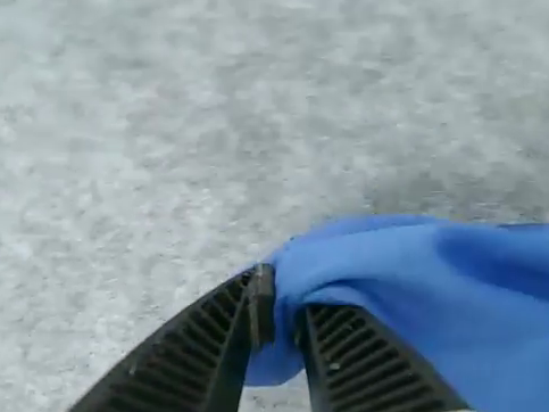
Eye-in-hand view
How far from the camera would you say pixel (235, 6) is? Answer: approx. 15.9 cm
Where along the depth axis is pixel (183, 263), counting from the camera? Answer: approx. 18.4 cm
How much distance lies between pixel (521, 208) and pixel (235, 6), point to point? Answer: approx. 11.1 cm
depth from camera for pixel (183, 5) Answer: approx. 16.1 cm
